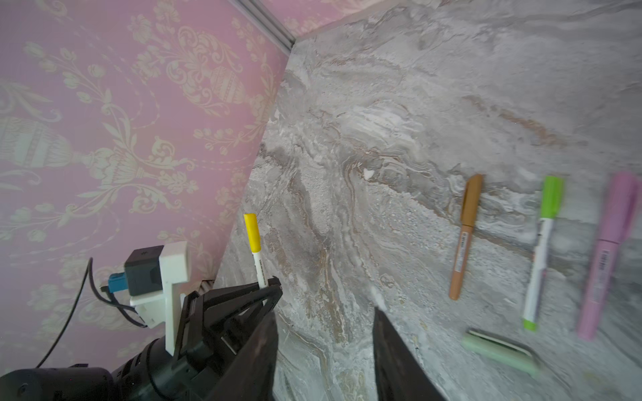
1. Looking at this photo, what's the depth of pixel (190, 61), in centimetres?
54.8
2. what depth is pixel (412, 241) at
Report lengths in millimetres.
304
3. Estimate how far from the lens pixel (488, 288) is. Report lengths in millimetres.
241
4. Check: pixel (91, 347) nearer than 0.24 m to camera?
no
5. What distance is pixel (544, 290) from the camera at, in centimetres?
21.4
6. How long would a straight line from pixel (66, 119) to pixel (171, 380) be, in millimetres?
511
